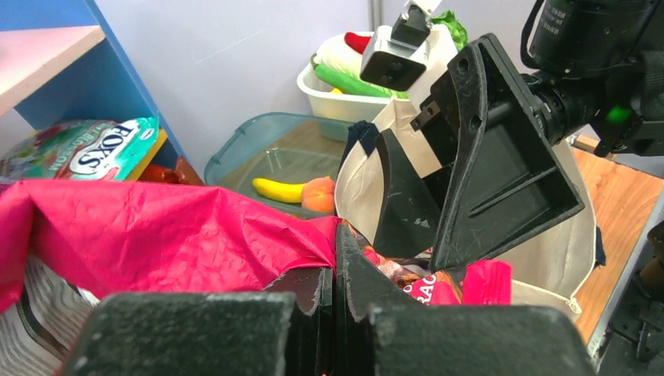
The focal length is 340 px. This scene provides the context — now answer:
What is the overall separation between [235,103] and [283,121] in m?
0.11

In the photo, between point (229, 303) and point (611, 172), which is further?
point (611, 172)

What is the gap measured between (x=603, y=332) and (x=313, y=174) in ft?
1.80

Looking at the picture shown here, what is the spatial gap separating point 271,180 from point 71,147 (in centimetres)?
37.2

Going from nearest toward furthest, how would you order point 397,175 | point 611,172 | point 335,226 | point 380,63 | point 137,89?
point 335,226, point 380,63, point 397,175, point 137,89, point 611,172

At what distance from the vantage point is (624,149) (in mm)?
243

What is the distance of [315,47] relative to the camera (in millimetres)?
832

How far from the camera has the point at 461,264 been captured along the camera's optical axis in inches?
6.36

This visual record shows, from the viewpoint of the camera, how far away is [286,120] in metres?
0.77

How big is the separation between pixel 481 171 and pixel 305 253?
11.1 cm

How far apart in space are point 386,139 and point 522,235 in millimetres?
138

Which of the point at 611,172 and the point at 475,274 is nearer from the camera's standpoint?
the point at 475,274

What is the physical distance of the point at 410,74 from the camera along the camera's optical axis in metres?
0.25

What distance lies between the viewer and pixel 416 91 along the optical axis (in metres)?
0.26

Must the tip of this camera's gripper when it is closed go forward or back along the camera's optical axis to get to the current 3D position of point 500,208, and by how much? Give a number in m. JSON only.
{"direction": "forward", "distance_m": 0.020}

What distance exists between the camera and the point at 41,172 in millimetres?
332

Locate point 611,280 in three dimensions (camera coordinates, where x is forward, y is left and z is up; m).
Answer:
(0.499, -0.409, -0.134)

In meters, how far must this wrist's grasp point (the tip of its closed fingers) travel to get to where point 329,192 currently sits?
0.45

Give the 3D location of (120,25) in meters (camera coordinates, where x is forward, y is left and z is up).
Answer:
(0.531, 0.347, 0.263)

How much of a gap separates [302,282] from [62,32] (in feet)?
1.34

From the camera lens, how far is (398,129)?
19.02 inches

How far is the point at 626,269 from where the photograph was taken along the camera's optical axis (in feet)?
1.66

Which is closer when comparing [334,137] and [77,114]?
[77,114]

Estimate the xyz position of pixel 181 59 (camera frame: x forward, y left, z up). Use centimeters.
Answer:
(62.0, 29.0, 24.2)

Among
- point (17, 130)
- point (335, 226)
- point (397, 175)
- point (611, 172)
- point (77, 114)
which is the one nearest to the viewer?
point (335, 226)

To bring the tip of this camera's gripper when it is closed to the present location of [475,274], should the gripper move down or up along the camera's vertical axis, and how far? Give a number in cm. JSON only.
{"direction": "down", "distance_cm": 2.0}

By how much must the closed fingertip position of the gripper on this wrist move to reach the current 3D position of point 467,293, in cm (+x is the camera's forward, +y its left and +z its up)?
(0.5, -6.0, -2.9)
